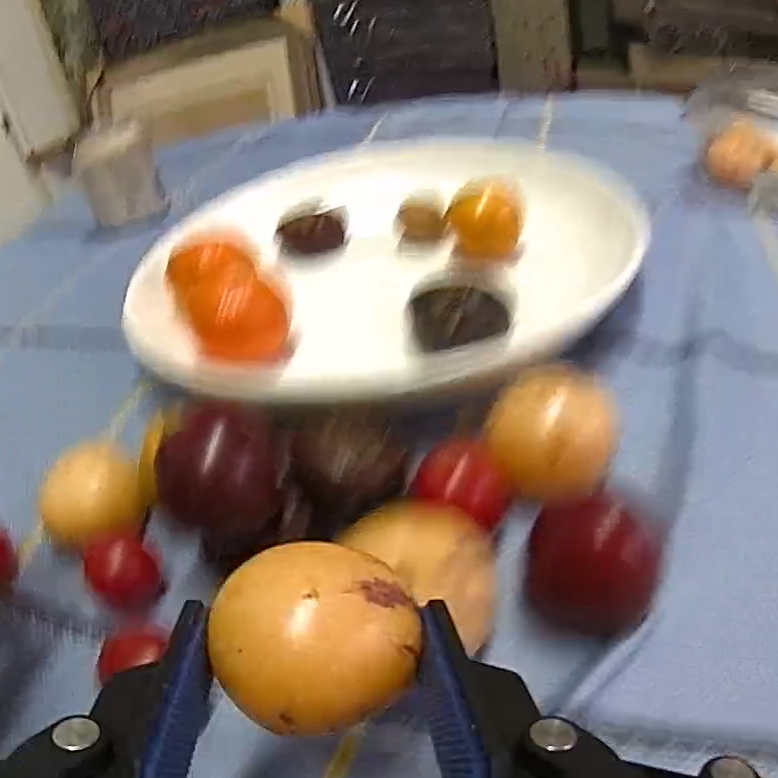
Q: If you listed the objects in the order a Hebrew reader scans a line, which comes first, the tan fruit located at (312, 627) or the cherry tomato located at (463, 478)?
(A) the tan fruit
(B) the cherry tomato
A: B
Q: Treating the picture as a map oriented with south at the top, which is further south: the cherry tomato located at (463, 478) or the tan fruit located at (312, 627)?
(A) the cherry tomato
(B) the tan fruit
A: A
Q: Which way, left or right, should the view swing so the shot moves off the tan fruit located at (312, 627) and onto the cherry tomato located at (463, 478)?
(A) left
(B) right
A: B
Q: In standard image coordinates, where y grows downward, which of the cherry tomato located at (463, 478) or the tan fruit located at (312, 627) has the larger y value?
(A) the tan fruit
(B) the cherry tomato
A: A
